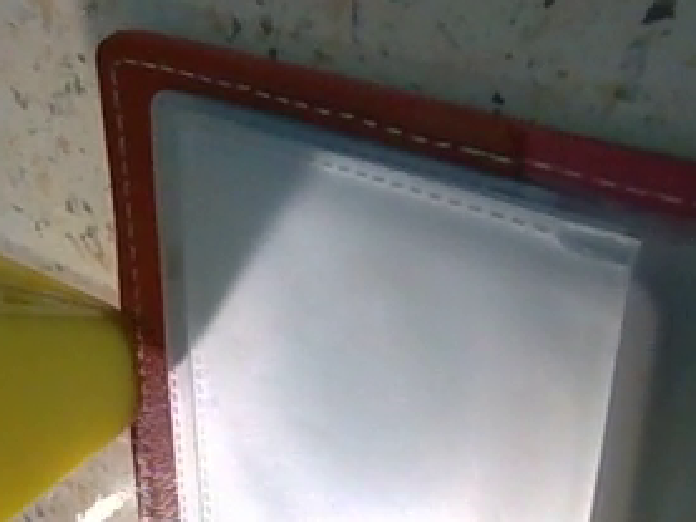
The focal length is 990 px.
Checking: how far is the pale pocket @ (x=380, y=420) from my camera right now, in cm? 11.0 centimeters
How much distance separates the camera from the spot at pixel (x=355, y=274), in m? 0.105 meters
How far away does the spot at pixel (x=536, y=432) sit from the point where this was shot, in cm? 9.5 centimeters
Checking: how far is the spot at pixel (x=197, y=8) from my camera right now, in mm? 113 millimeters
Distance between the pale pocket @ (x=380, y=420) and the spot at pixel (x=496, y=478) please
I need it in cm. 1.6 centimeters
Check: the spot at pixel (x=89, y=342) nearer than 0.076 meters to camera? no
